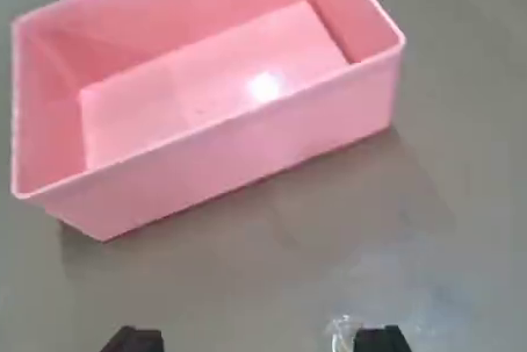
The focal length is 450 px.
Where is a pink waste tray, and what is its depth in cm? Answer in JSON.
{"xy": [189, 77], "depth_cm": 51.2}
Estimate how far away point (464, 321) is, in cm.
32.8
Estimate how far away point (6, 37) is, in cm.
62.8
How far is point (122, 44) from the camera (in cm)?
51.1
